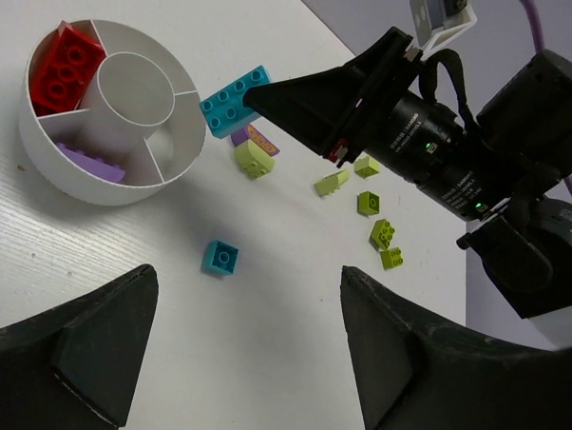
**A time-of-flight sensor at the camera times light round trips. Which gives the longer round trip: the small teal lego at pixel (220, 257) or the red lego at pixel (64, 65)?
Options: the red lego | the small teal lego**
the small teal lego

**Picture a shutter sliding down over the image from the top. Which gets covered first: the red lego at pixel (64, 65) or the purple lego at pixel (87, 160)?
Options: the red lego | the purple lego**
the red lego

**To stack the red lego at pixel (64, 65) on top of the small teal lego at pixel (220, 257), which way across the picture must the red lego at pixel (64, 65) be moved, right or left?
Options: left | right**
right

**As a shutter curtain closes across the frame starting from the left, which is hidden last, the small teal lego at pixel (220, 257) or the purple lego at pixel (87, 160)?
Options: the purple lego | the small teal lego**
the small teal lego

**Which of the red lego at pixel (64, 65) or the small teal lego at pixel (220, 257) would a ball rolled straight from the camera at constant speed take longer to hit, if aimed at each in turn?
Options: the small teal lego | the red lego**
the small teal lego

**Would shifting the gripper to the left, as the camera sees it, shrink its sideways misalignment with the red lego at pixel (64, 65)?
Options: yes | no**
yes

